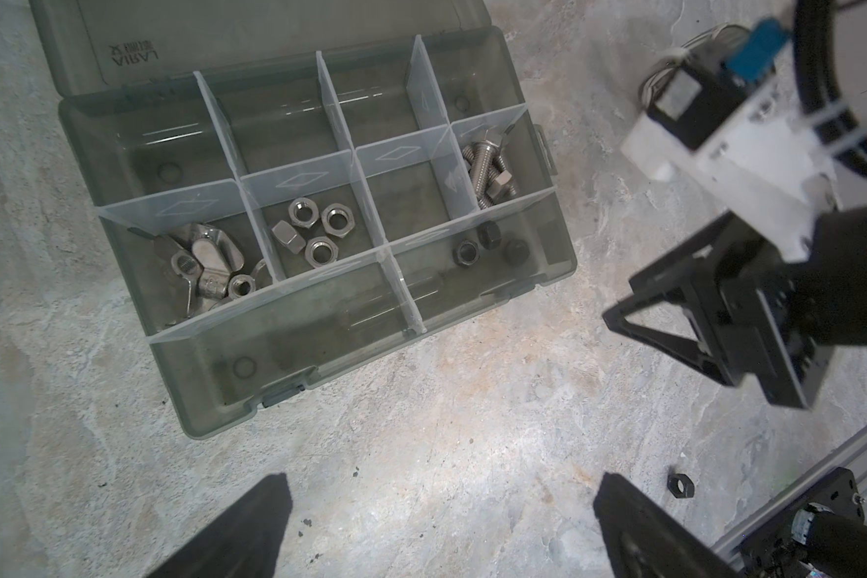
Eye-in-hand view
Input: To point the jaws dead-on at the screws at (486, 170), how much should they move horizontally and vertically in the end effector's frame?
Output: 3.9 cm to the right and 5.5 cm up.
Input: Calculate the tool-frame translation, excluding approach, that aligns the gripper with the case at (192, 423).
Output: 14.9 cm to the left and 6.2 cm down.
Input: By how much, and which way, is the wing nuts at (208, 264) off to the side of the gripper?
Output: 15.8 cm to the left.
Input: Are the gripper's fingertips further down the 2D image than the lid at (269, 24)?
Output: Yes.
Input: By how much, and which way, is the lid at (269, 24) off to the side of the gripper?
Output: 13.5 cm to the left.
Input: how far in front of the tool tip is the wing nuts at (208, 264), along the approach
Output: 15.2 cm.
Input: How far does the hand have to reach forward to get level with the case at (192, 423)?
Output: 8.7 cm.
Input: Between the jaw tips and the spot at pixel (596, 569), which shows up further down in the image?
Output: The spot at pixel (596, 569).
